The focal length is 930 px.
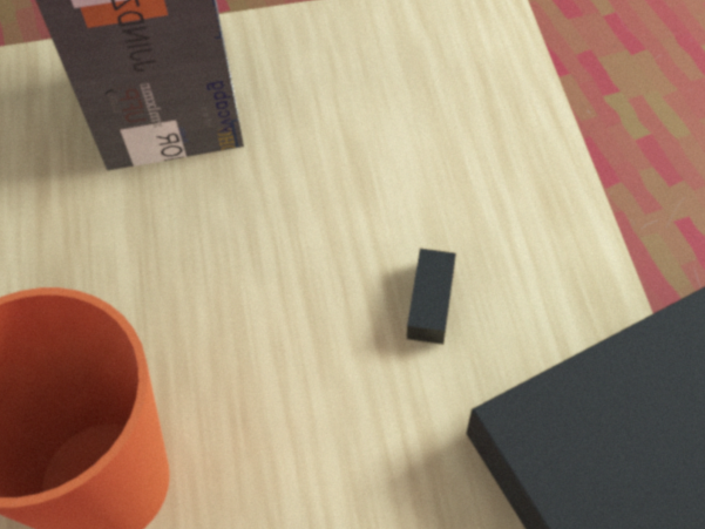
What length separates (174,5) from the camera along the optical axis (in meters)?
0.398

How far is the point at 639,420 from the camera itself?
374 millimetres

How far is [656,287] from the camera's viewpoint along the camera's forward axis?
43.9cm

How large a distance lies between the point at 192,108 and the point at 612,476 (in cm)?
25.6

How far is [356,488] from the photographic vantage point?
15.50 inches

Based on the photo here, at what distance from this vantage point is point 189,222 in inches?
18.29

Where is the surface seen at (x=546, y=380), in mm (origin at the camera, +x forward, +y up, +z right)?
(384, -48, 80)

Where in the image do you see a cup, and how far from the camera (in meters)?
(43,416), 0.384 meters

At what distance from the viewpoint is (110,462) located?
0.301 metres

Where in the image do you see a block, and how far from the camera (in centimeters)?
(431,296), 42.4 centimeters

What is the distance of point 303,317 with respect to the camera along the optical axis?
436mm

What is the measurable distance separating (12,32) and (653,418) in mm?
403

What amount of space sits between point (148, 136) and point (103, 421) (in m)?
0.144

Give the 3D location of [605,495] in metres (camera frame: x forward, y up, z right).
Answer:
(0.359, -0.089, 0.098)

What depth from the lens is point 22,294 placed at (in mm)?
332
